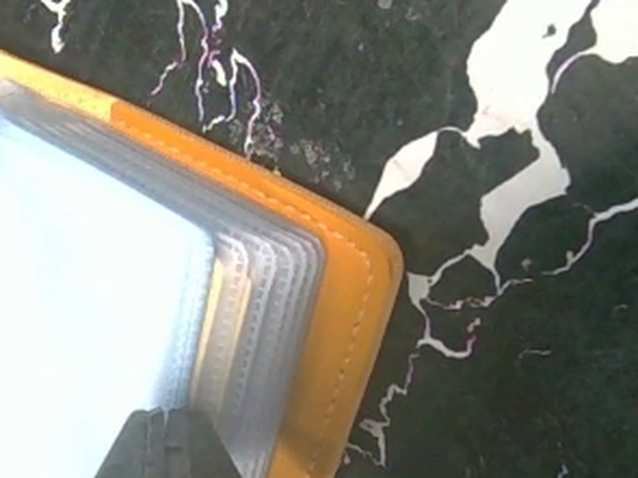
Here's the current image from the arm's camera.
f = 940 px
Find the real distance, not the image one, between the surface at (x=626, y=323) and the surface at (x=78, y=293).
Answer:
84 millimetres
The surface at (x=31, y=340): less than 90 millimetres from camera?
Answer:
No
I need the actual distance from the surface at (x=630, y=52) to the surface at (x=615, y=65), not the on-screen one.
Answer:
2 millimetres
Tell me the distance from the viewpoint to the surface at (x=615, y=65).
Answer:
114 millimetres
